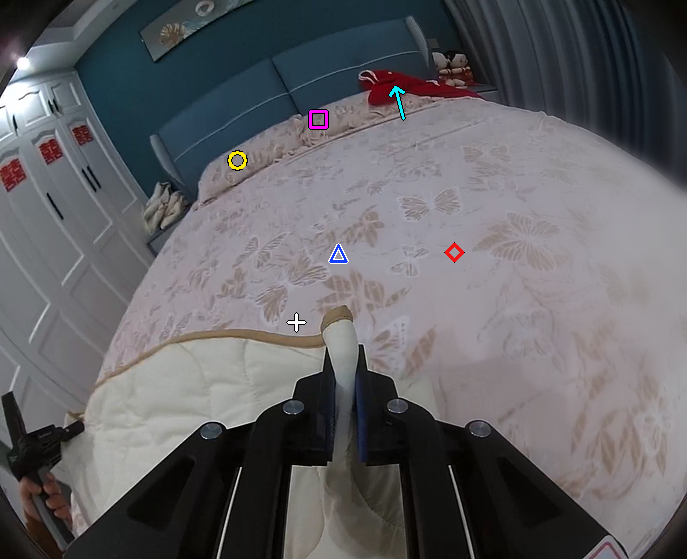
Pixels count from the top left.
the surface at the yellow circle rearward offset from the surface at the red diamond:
84.0 centimeters
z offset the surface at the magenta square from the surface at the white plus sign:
76.2 centimeters
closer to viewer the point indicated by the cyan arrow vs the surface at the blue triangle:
the surface at the blue triangle
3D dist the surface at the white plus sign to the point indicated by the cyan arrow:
129.8 centimeters
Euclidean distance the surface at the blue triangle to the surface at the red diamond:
19.6 centimeters
